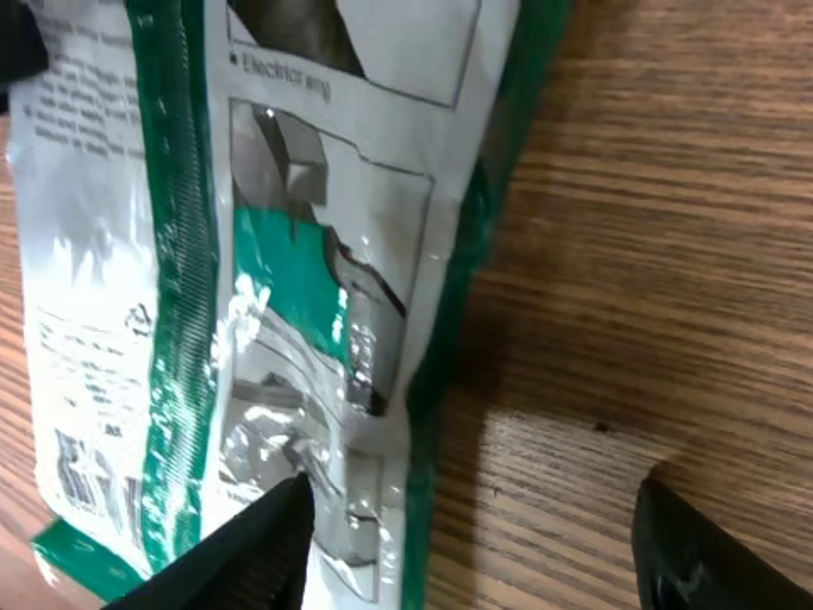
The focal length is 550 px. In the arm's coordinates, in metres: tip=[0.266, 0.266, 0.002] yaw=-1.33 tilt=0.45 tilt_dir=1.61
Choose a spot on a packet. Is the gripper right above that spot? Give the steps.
Packet: at (261, 168)
Spot straight below the gripper: (505, 457)
Gap right in the image ≈ -0.038 m
Gap up in the image ≈ 0.056 m
Image right, in the arm's axes = (cos(yaw), sin(yaw)) = (cos(-1.33), sin(-1.33)) = (0.238, -0.971)
Image up, in the arm's axes = (-sin(yaw), cos(yaw)) = (0.971, 0.238)
Move = gap right × image right + gap up × image up = -0.038 × (0.238, -0.971) + 0.056 × (0.971, 0.238) = (0.045, 0.050) m
Goal = tip + move = (0.266, 0.266) + (0.045, 0.050) = (0.311, 0.316) m
Length of the move = √(0.045² + 0.050²) = 0.067 m
Lined up (within 0.02 m)? 0.067 ≥ 0.02, so no
